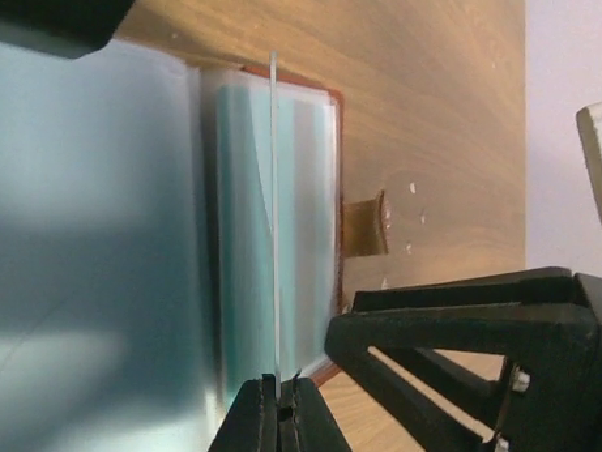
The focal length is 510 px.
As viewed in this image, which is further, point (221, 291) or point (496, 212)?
point (496, 212)

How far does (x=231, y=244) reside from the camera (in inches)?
5.33

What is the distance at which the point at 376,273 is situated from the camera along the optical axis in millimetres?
231

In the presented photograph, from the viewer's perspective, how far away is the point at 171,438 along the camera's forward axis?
119 mm

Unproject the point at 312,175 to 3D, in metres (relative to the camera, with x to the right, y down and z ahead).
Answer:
(0.004, -0.016, 0.168)

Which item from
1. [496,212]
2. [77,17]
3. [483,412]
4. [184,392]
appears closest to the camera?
[77,17]

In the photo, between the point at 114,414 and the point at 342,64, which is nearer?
the point at 114,414

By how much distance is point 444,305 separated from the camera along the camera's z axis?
0.189 m

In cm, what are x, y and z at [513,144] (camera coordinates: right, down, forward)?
(20.5, -7.9, 50.2)

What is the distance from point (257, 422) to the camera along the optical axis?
7.6 centimetres

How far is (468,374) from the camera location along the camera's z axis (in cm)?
19.9

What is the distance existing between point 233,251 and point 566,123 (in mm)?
565

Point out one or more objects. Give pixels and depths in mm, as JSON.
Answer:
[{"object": "thin credit card", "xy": [274, 207], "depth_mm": 147}]

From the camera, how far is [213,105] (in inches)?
5.20

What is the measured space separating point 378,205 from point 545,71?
1.690 ft

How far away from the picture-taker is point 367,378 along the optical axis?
170mm

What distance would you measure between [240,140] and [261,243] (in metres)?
0.028

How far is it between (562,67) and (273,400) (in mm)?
626
